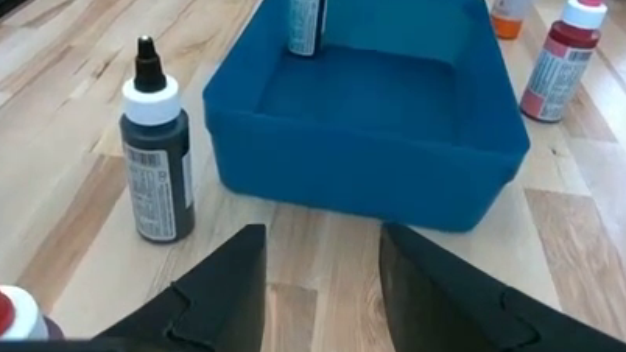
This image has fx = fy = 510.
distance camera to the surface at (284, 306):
266 mm.
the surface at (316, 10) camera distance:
451 mm.
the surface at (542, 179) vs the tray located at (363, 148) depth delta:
85 mm.
